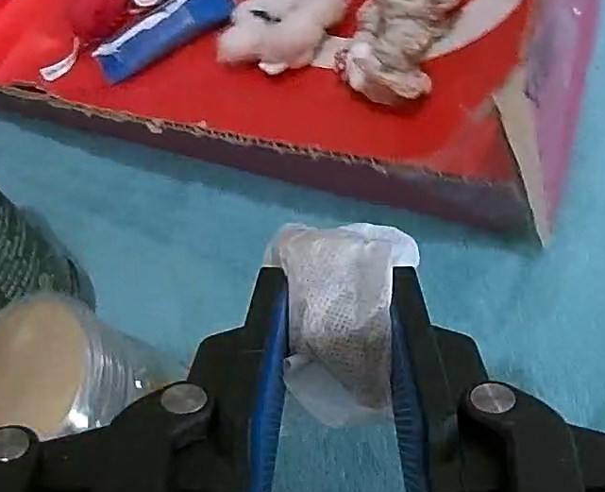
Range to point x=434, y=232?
18 cm
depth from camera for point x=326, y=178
18 cm
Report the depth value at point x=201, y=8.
27 cm
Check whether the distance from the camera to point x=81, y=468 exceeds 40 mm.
Yes
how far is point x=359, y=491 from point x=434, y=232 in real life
8 cm
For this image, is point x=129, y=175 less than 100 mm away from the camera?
No
